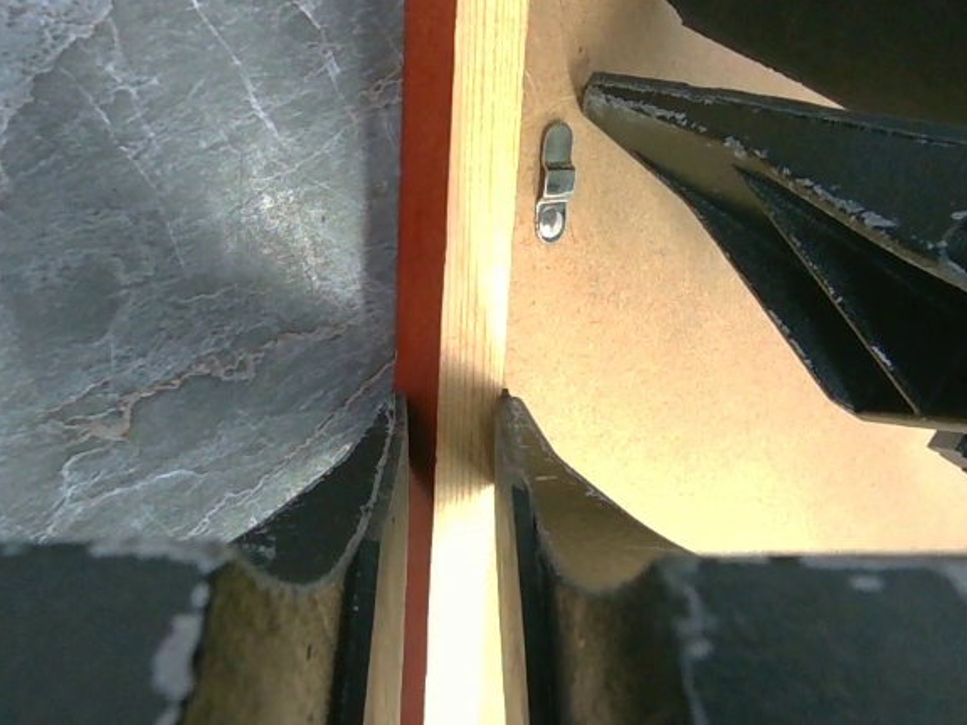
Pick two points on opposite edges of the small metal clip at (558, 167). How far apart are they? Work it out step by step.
True size ≈ 2.4 cm
Endpoints: (550, 243), (563, 122)
Size in pixels = sqrt((563 - 550)^2 + (243 - 122)^2) = 122 px
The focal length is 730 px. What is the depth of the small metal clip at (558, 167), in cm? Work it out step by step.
Distance from the camera = focal length * true size / size in pixels = 730 * 2.4 / 122 = 14.4 cm
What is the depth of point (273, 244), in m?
0.130
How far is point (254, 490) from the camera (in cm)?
14.2
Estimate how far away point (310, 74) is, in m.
0.125
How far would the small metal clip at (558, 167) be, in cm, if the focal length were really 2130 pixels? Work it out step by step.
Distance from the camera = focal length * true size / size in pixels = 2130 * 2.4 / 122 = 41.9 cm
